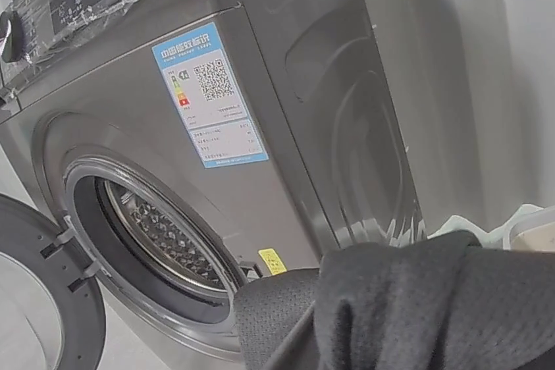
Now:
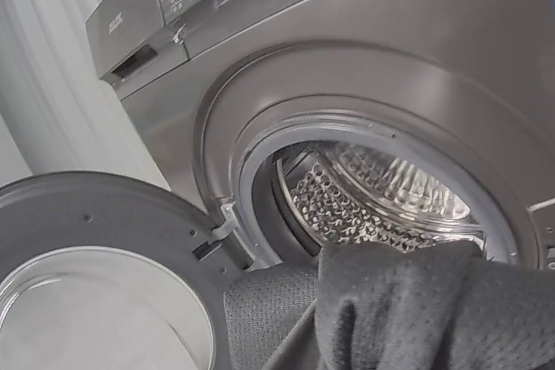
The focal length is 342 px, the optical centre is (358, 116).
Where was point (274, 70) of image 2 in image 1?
[66, 125]
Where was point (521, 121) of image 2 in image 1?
[186, 179]
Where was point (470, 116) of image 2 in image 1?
[162, 171]
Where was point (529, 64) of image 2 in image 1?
[175, 142]
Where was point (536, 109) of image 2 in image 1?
[190, 172]
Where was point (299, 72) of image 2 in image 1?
[77, 129]
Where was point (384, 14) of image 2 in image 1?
[100, 101]
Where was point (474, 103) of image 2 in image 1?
[160, 163]
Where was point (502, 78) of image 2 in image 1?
[164, 150]
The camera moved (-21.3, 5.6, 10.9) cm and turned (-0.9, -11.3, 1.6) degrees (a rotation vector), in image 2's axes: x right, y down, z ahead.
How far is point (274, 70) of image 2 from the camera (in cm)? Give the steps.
Same point in image 1: (66, 125)
Lens distortion: too large to triangulate
Depth by eye ≈ 29.7 cm
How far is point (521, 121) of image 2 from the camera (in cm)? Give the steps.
Same point in image 1: (186, 179)
Lens distortion: too large to triangulate
Depth by eye ≈ 22.2 cm
